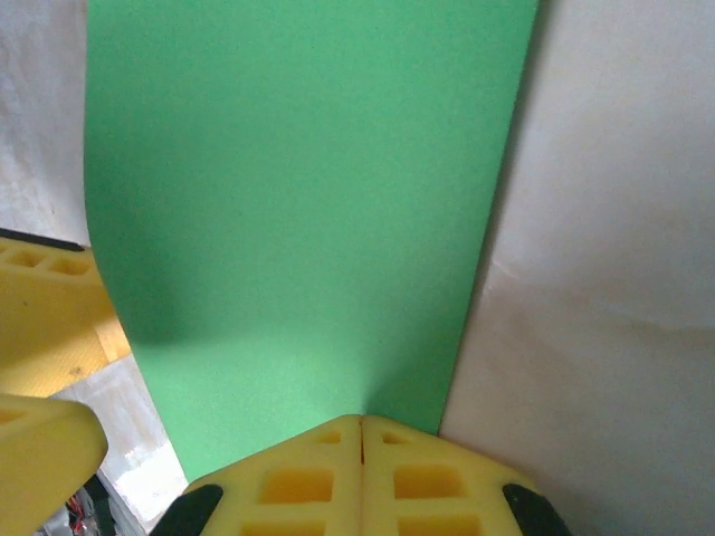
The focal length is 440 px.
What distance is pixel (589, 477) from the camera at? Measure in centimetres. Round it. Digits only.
6

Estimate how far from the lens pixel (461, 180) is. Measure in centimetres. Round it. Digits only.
6

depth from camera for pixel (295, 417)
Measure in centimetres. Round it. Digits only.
11

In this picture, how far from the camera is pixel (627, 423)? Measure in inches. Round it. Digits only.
2

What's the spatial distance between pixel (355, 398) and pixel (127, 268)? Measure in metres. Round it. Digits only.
0.08

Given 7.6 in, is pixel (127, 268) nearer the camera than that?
Yes

